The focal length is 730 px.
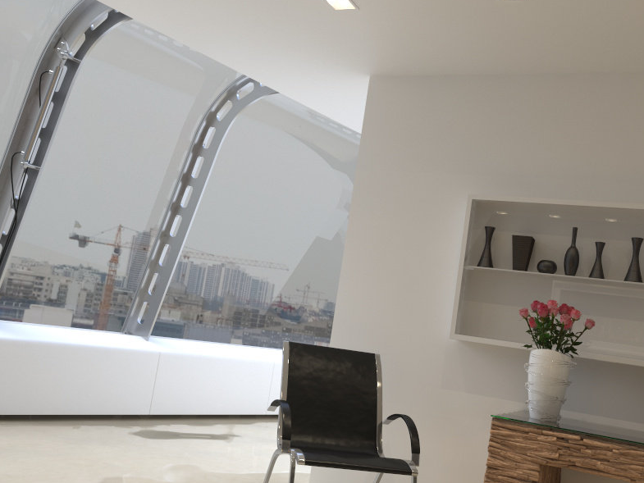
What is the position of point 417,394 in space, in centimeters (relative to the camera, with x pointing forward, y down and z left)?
(469, 99, -62)

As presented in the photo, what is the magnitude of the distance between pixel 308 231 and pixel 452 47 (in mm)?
4173

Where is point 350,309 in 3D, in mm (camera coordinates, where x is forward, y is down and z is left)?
(5001, 469, -199)

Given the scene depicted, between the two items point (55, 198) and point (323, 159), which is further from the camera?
point (323, 159)

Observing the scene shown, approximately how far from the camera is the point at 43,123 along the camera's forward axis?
5839 mm

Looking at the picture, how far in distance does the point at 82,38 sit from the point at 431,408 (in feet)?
12.6

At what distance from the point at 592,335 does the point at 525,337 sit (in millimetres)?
383

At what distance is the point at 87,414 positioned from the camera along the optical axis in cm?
622

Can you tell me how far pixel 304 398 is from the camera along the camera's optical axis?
426cm

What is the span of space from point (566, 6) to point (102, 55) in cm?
376

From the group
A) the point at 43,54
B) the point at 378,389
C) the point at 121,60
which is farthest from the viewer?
the point at 121,60

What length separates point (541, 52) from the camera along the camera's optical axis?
437 centimetres

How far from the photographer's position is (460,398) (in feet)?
15.0

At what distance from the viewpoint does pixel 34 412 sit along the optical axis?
586cm

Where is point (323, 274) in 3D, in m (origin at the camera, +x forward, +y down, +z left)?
(8.85, 0.40, -0.02)

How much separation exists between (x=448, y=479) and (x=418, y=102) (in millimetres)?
2510

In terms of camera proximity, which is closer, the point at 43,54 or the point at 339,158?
the point at 43,54

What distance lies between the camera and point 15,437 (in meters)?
5.18

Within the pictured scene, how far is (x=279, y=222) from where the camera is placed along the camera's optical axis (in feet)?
26.4

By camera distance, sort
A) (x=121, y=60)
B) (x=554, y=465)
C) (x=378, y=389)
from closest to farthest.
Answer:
(x=554, y=465) < (x=378, y=389) < (x=121, y=60)

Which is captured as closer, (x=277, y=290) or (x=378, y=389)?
(x=378, y=389)

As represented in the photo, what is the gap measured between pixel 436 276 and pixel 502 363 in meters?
0.71

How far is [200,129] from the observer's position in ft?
22.6
